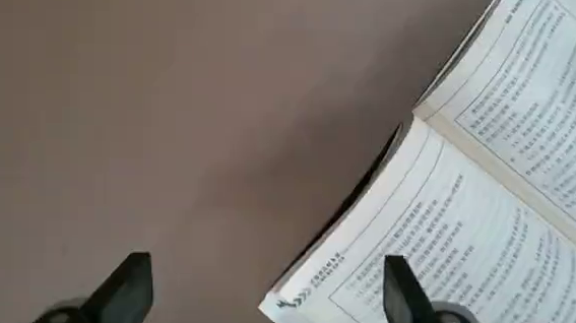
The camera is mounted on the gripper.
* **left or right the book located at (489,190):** right
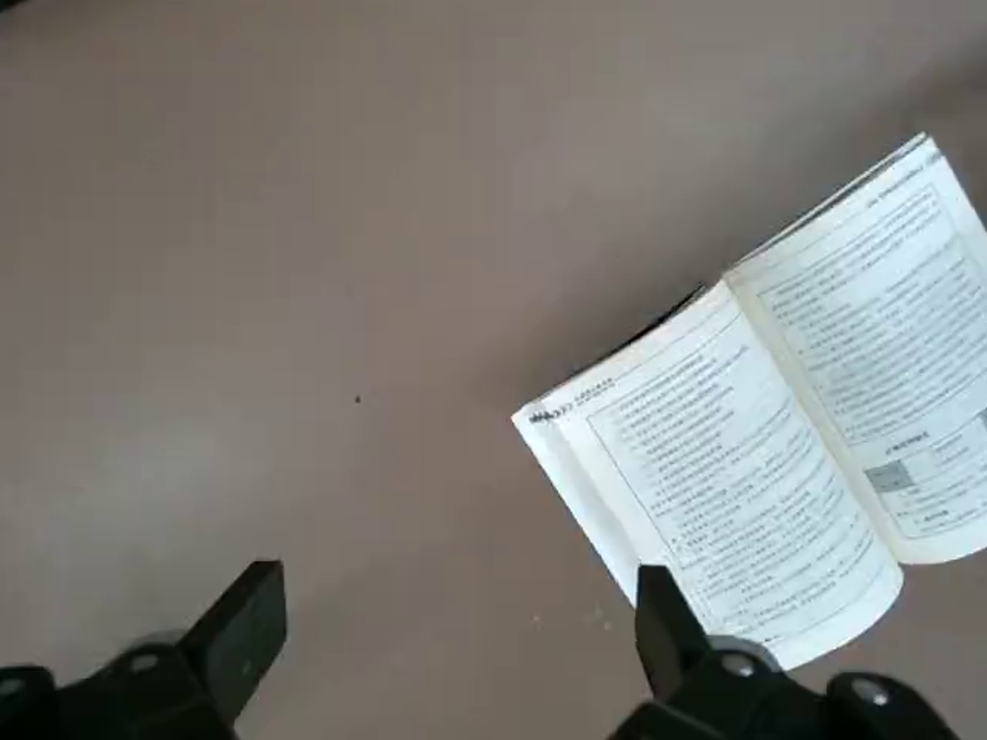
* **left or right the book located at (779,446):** right
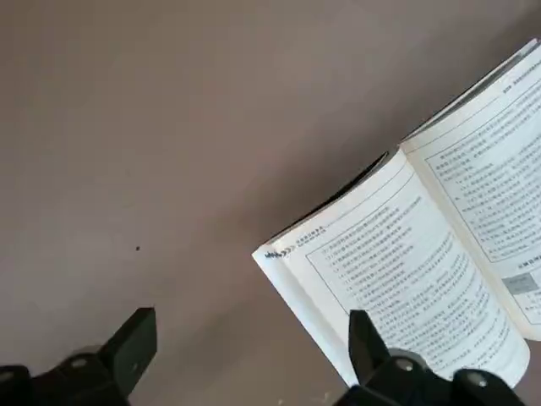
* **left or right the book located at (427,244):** right
